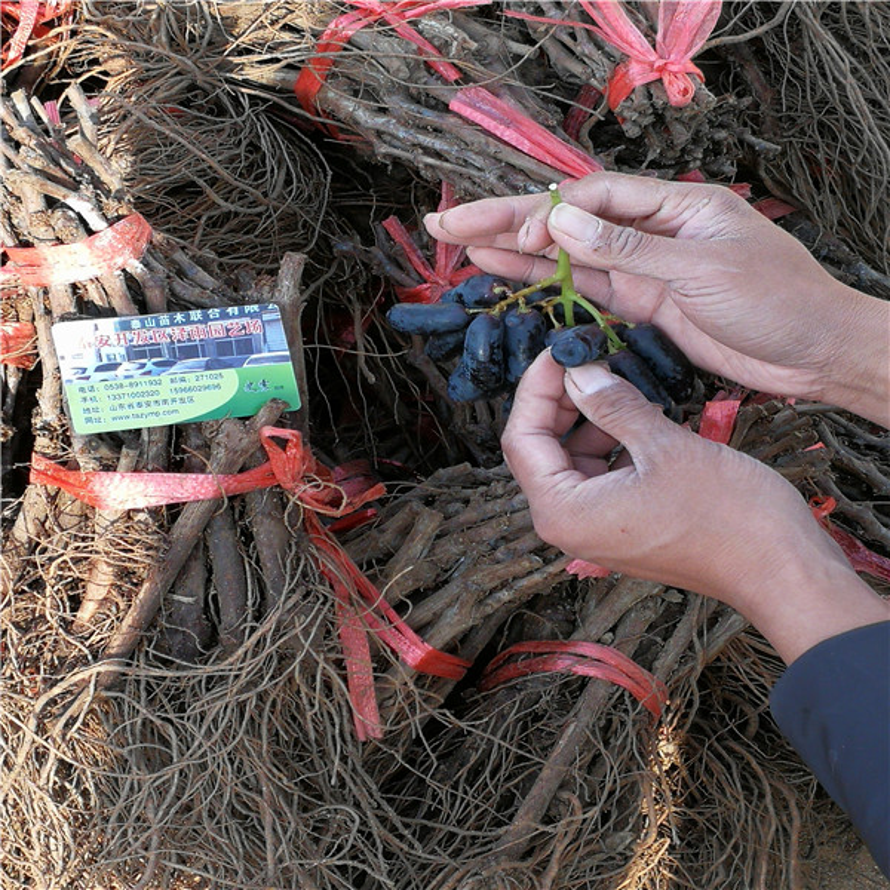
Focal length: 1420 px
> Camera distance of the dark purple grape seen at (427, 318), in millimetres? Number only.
572
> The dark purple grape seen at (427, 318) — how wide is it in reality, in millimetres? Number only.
13
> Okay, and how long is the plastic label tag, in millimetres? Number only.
95
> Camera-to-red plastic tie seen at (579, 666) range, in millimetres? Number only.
631
